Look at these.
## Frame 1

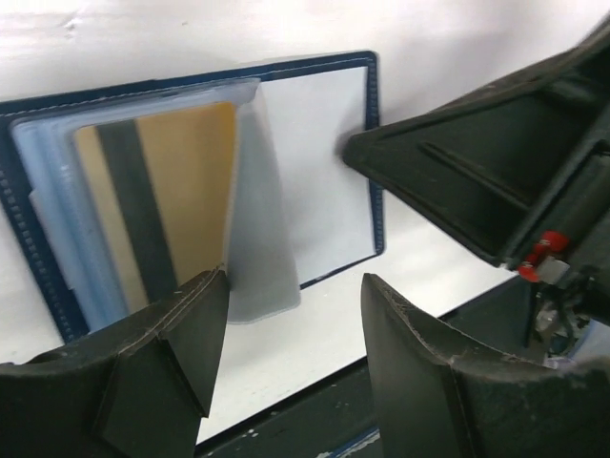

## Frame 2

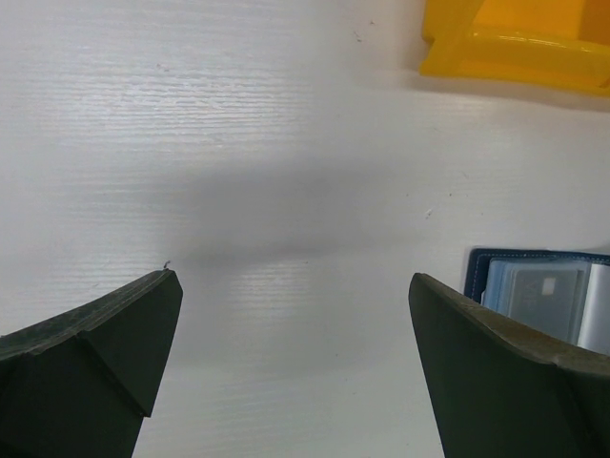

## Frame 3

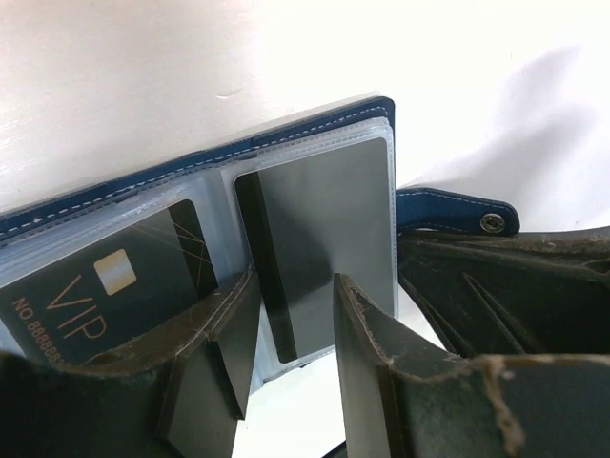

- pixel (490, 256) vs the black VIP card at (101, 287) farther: pixel (490, 256)
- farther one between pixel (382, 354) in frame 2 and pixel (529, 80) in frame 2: pixel (382, 354) in frame 2
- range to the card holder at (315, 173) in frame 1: 19 cm
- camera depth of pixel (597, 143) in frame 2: 26 cm
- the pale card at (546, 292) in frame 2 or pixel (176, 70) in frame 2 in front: pixel (176, 70) in frame 2
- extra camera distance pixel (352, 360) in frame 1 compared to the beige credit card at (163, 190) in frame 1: 10 cm
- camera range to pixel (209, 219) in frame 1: 16 cm
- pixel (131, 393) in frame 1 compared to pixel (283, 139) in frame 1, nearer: pixel (131, 393) in frame 1
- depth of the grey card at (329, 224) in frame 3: 15 cm
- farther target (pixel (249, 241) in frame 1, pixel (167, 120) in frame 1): pixel (249, 241) in frame 1
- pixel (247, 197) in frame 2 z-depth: 23 cm
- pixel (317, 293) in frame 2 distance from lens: 24 cm
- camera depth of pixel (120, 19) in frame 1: 13 cm
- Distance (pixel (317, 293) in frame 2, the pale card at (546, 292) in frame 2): 15 cm
